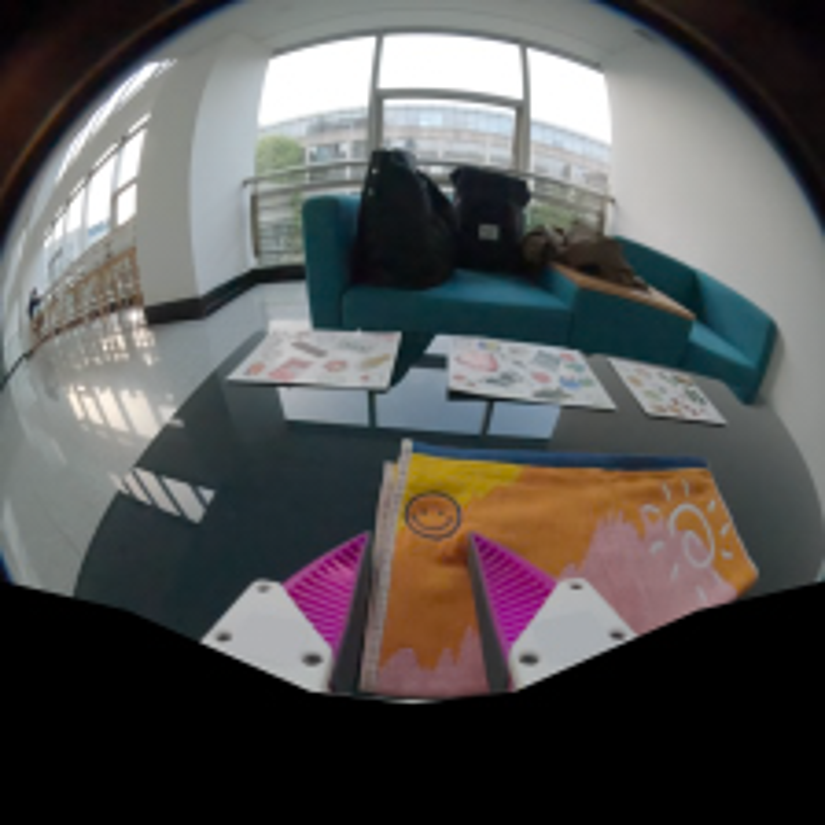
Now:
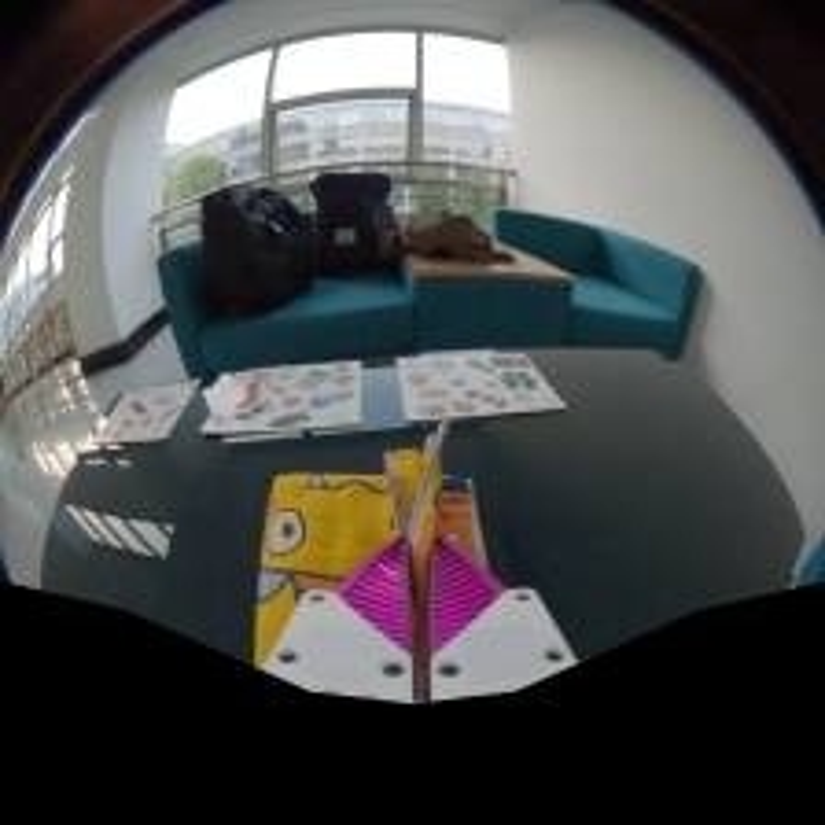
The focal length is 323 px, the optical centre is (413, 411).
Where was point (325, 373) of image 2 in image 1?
[554, 357]
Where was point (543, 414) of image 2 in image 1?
[717, 425]
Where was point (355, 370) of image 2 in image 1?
[580, 360]
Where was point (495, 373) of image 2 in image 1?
[679, 387]
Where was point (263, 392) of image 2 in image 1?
[501, 362]
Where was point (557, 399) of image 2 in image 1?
[720, 416]
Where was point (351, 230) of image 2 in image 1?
[495, 227]
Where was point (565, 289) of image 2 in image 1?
[686, 324]
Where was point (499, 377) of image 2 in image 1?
[682, 391]
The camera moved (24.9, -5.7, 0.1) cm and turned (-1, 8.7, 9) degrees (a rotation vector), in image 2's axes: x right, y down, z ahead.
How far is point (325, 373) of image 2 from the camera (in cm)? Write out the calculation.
In image 1: (554, 357)
Lens distortion: too large to triangulate
Depth: about 45.3 cm
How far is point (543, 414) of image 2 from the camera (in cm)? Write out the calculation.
In image 1: (717, 425)
Lens distortion: too large to triangulate
Depth: about 38.0 cm
